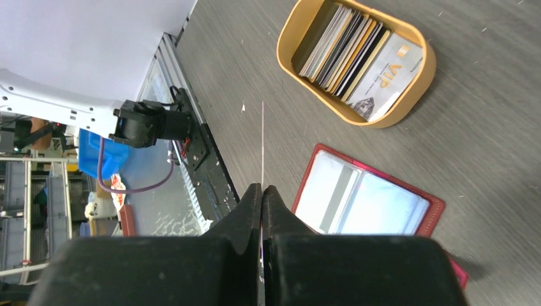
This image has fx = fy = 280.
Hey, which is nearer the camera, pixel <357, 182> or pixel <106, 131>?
Pixel <357, 182>, by the look of it.

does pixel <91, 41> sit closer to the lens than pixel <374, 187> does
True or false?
false

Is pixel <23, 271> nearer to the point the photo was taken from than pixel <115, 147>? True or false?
false

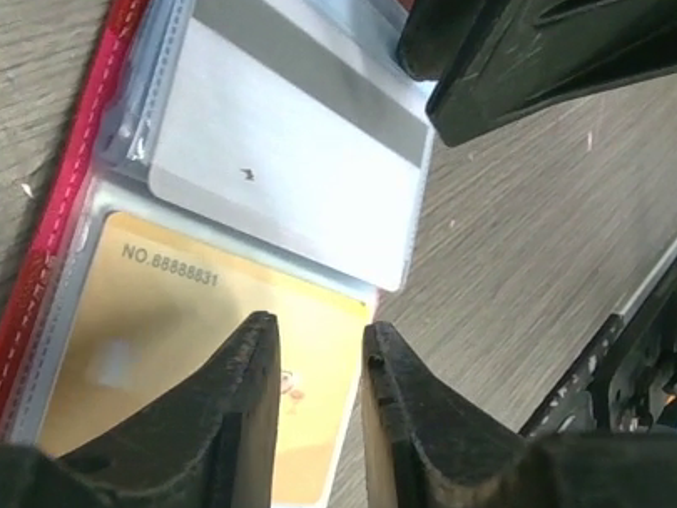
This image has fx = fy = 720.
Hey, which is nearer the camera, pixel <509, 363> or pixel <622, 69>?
Pixel <622, 69>, by the look of it.

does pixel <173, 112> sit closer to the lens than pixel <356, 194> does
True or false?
true

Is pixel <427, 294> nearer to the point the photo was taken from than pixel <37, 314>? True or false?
false

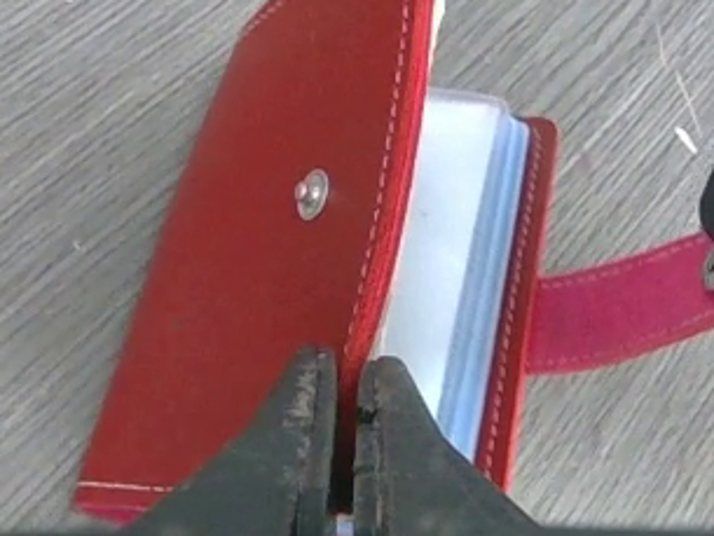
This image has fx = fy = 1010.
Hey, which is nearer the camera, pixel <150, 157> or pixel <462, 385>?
Pixel <462, 385>, by the look of it.

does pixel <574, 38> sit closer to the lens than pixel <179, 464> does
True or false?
false

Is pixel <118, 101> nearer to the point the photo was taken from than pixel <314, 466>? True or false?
false

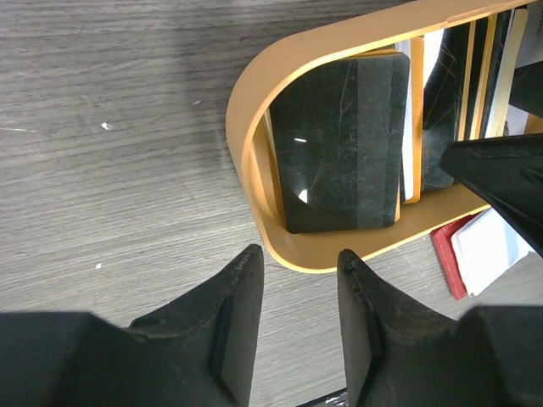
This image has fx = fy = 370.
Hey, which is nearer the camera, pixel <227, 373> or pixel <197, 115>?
Pixel <227, 373>, by the look of it.

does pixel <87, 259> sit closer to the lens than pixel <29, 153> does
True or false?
false

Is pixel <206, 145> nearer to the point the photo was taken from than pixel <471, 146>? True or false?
false

